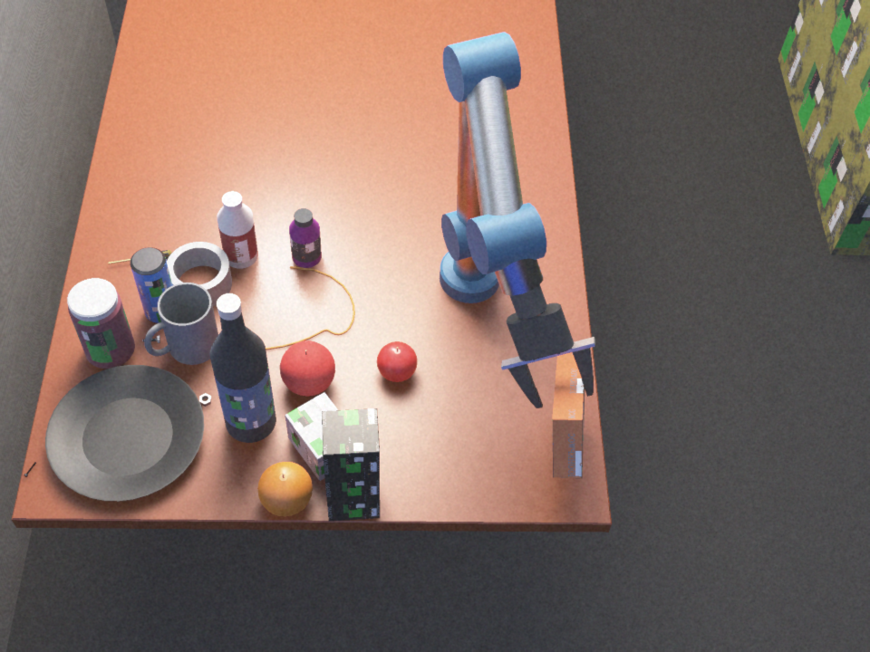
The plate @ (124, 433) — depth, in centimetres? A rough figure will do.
166cm
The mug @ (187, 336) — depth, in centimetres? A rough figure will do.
167cm
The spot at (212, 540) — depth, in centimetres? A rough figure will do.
254cm
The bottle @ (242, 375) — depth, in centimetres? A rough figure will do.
151cm
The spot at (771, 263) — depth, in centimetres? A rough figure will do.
307cm
